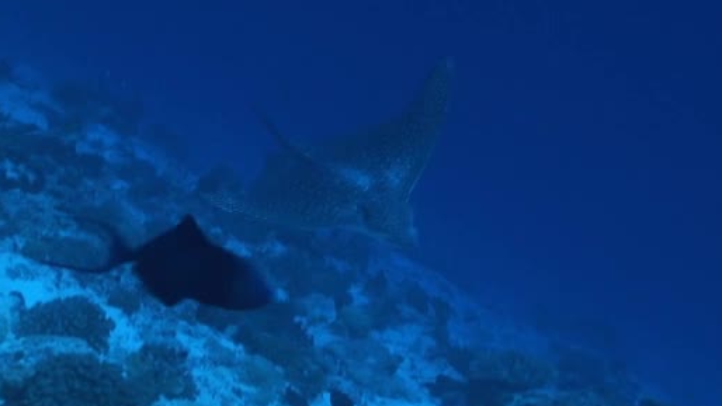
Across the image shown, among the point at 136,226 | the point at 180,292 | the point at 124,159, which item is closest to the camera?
the point at 180,292

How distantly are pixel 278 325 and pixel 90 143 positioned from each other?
42.8 ft

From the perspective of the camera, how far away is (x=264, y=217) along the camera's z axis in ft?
38.6

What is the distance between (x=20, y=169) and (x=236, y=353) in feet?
26.3

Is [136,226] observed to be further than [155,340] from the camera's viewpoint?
Yes

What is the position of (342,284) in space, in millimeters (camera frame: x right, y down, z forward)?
(-660, 2826, 19885)

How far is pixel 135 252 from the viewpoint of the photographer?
151 inches

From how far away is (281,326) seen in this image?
1509 centimetres

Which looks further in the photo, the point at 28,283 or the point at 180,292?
the point at 28,283

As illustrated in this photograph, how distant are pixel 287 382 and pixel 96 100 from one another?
24.7 metres

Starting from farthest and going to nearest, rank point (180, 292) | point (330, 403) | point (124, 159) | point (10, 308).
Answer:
point (124, 159) → point (330, 403) → point (10, 308) → point (180, 292)

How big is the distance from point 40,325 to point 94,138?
16.2 metres

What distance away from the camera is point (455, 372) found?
17522 millimetres

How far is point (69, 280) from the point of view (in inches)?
470

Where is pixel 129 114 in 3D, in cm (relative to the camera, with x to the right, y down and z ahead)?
(-1360, -521, 3368)

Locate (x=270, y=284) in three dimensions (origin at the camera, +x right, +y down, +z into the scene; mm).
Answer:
(-576, 517, 3637)

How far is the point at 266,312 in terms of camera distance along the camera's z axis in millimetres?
15199

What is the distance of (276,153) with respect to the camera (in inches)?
837

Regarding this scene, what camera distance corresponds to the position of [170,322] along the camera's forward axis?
12282mm

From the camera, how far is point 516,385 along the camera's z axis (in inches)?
592

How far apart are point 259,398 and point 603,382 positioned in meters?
16.9

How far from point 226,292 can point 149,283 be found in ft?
2.00

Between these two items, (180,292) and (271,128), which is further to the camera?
(271,128)
